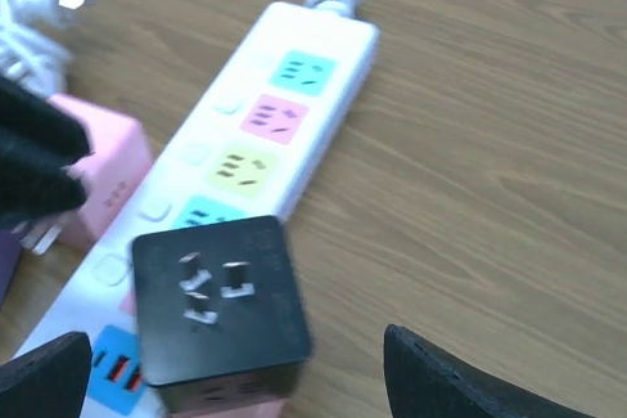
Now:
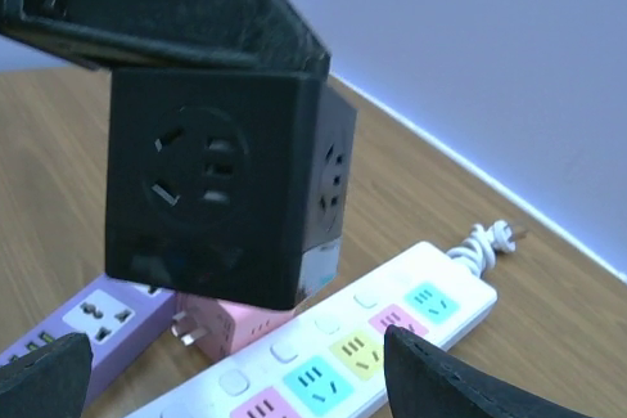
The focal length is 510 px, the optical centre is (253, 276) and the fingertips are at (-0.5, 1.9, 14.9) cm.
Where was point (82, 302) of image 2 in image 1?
out of view
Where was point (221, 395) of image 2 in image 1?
[103, 290]
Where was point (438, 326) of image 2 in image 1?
[319, 96]
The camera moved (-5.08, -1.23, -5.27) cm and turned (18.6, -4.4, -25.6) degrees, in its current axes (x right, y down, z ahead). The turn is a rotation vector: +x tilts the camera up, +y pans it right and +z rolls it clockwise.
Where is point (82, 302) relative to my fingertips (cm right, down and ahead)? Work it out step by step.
Match in image 1: out of view, so can't triangulate
Estimated depth ≈ 32.8 cm
Right of the camera = (x − centre x) × depth / focal length = (82 − 253) × 32.8 / 510 = -11.0 cm
Down from the camera = (y − centre y) × depth / focal length = (302 − 276) × 32.8 / 510 = 1.7 cm
From the fingertips = (right, down, depth) − fingertips = (-11.0, 1.7, 32.8) − (-0.5, 1.9, 14.9) = (-10.5, -0.2, 17.9) cm
Is that point where the fingertips would close? no
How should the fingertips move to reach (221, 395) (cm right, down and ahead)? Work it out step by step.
Match in image 1: (103, 290)
Lens distortion: small
Without the rotation = (103, 290) rotated by (-18.6, 4.4, 25.6) degrees = (110, 394)
Disparity in x = 110 − 221 = -111 px
Pixels from centre = 110 − 253 = -143 px
Depth = (focal length × move right − pixels from centre × move ahead) / disparity = (510 × (-5.08) − (-143) × (-5.27)) / (-111) = (-2590.8 − 753.61) / (-111) = -3344.41 / (-111) = 30.1 cm
Right of the camera = (x − centre x) × depth / focal length = (221 − 253) × 30.1 / 510 = -1.9 cm
Down from the camera = (y − centre y) × depth / focal length = (395 − 276) × 30.1 / 510 = 7.0 cm
From the fingertips = (right, down, depth) − fingertips = (-1.9, 7.0, 30.1) − (-0.5, 1.9, 14.9) = (-1.4, 5.1, 15.2) cm
Is that point where the fingertips would close? no
